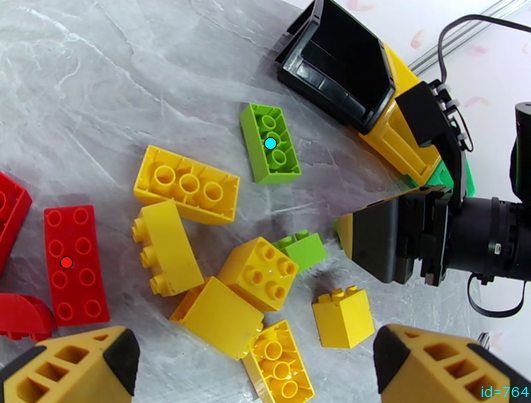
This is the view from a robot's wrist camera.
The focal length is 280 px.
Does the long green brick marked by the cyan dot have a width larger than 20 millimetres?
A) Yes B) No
A
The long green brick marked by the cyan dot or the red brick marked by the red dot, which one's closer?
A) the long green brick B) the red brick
B
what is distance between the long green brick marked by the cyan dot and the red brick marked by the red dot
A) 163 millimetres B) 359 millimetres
A
